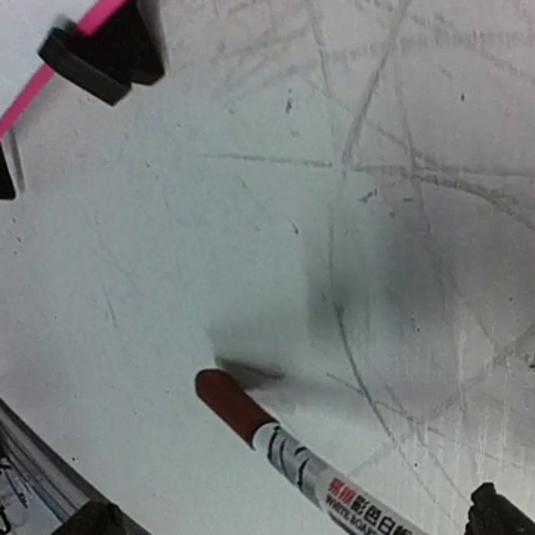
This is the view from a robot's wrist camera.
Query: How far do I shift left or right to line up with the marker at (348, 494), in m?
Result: right: 0.010 m
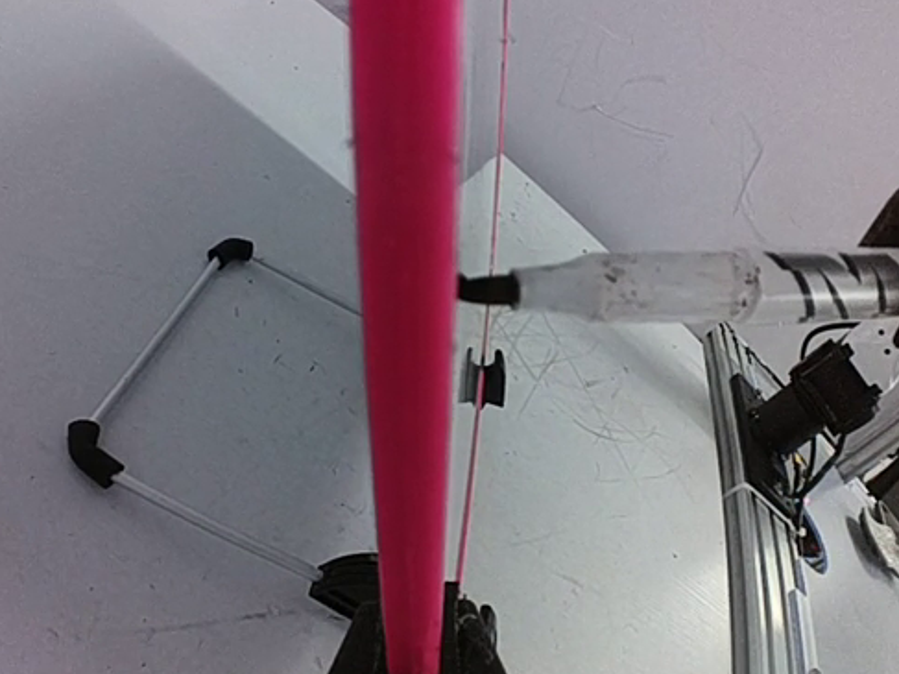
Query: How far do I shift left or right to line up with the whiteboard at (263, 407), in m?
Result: left: 0.069 m
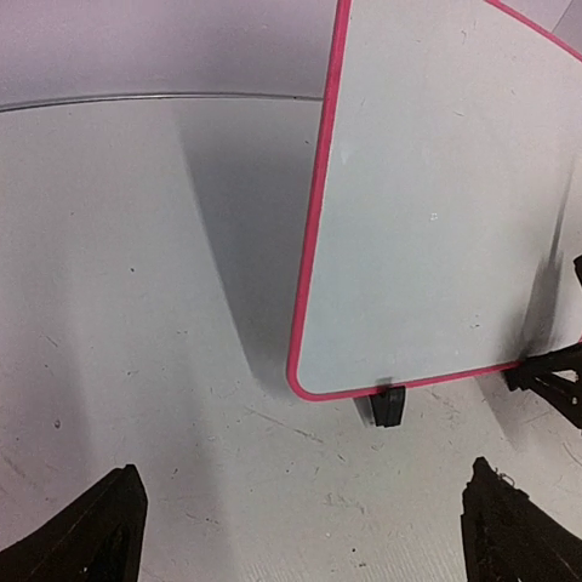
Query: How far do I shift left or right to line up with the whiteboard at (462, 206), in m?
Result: right: 0.102 m
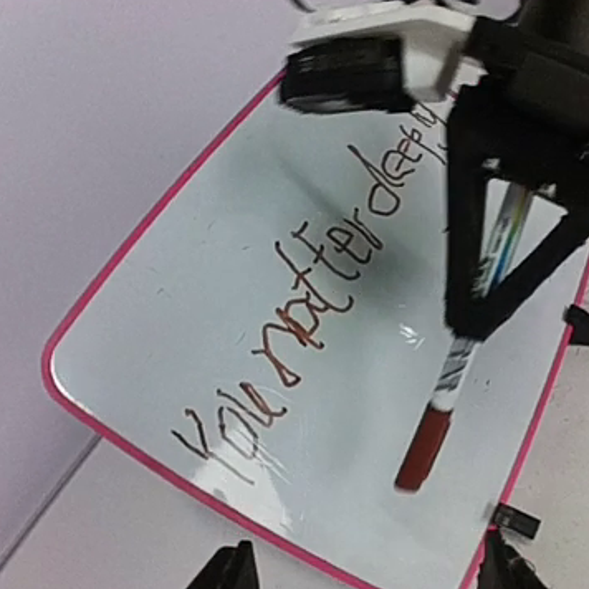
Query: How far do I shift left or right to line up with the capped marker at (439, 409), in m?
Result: right: 0.026 m
